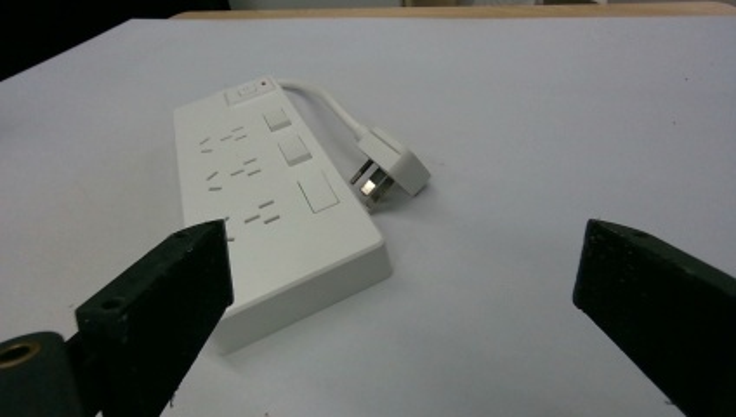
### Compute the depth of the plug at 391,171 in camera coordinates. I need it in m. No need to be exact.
Around 0.19 m.

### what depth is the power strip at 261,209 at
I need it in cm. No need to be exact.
Depth: 19 cm.

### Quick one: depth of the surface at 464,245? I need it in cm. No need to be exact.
I'd estimate 18 cm.

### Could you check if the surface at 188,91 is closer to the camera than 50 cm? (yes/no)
yes

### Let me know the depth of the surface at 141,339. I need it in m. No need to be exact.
Roughly 0.06 m from the viewpoint.

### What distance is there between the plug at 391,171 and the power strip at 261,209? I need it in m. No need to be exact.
Close to 0.07 m.

